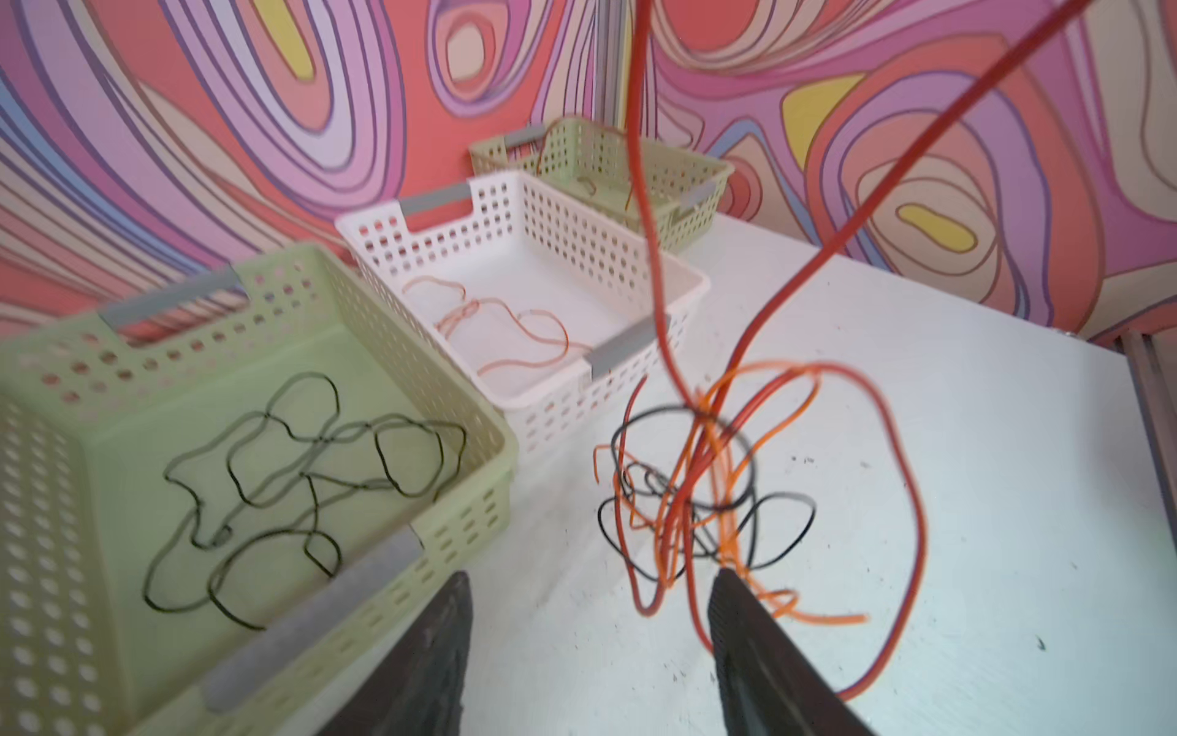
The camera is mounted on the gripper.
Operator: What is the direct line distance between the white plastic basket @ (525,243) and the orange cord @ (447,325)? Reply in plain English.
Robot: approx 16.2 centimeters
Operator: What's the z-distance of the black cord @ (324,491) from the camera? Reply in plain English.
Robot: About 28.4 centimeters.
